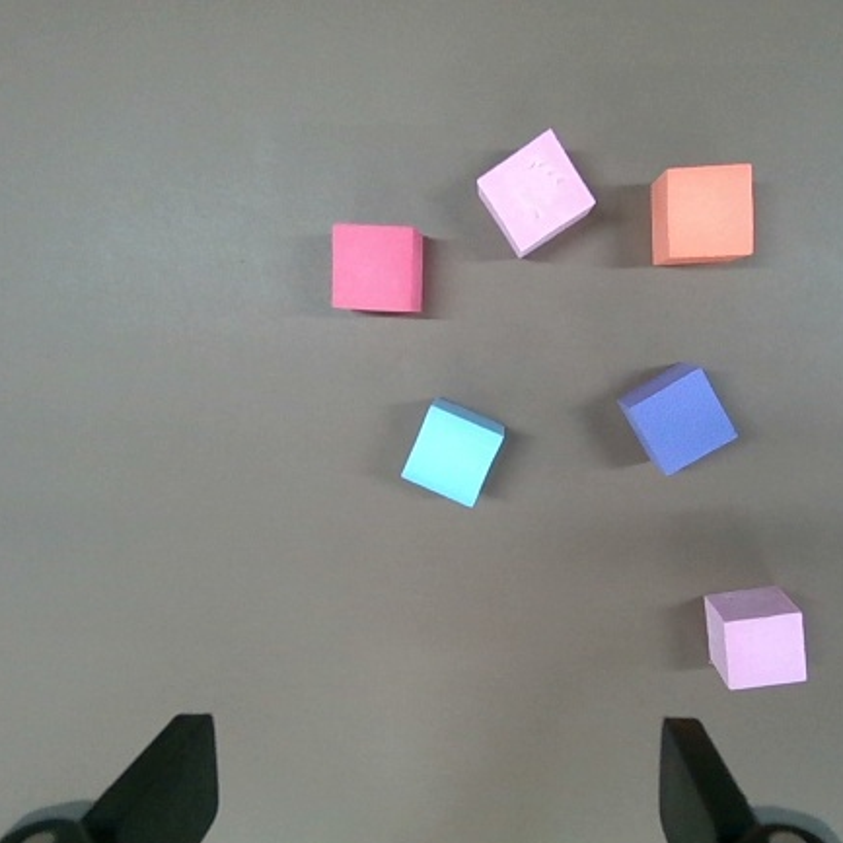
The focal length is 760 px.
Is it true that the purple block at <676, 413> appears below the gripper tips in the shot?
No.
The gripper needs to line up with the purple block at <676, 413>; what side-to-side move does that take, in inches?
6.0 inches right to line up with the purple block at <676, 413>.
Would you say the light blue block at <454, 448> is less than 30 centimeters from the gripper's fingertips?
no
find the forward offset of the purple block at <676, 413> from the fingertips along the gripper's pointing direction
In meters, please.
Something like 0.404 meters.
